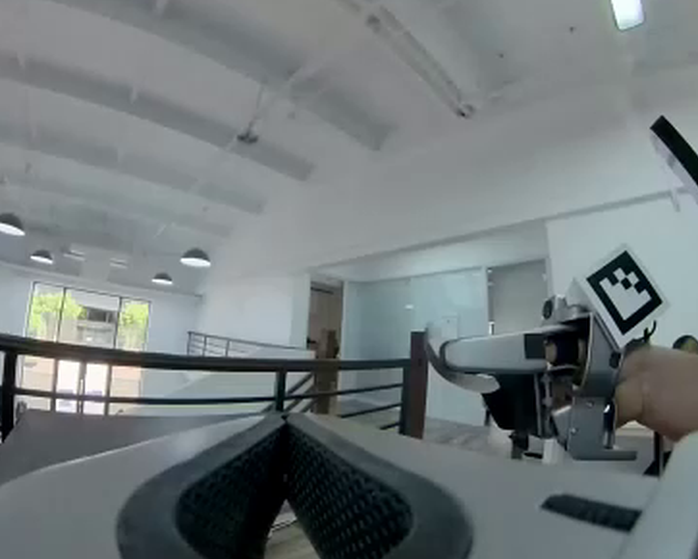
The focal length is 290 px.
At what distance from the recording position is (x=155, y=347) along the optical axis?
6189 millimetres

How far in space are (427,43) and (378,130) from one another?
151.3 centimetres

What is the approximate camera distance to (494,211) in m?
2.84

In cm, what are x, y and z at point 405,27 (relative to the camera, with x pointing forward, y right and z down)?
(193.5, 54.7, -199.3)

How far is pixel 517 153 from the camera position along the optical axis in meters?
2.70

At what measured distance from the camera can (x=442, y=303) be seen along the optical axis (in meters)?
5.24

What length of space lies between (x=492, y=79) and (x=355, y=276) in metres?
4.20

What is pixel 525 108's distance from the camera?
2646mm

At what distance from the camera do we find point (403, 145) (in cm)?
355.6

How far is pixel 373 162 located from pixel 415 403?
307.5cm

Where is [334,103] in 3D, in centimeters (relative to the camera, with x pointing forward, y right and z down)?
(312.7, -10.4, -207.0)

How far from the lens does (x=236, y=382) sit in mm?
2926

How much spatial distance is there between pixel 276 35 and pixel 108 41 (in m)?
1.81

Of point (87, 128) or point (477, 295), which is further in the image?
point (477, 295)

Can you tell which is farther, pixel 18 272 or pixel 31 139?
pixel 18 272

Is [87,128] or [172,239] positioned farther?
[172,239]

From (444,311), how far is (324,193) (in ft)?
9.46

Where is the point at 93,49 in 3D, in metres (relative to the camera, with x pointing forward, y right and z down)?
(1.843, -2.592, -2.525)

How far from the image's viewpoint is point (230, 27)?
203.0 centimetres

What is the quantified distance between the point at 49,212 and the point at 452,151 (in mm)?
7938

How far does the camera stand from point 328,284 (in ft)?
20.57
